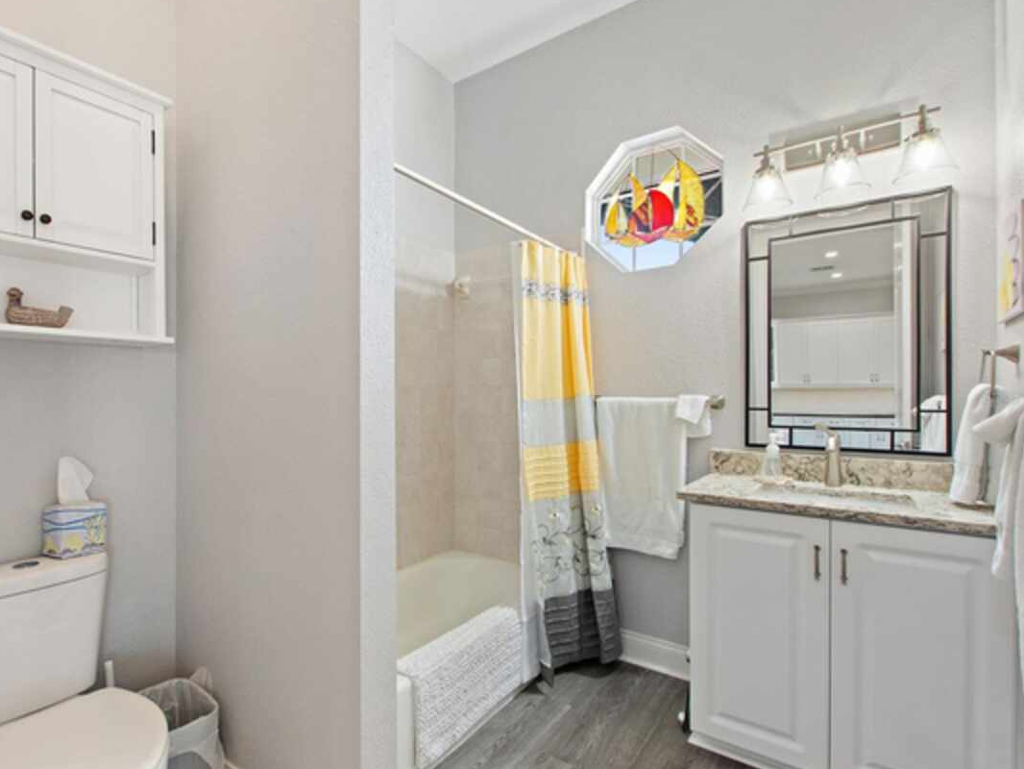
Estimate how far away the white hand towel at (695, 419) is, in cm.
212.9
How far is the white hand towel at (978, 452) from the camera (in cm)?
150.8
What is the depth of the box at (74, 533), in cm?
146.4
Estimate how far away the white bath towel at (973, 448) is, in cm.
150.8
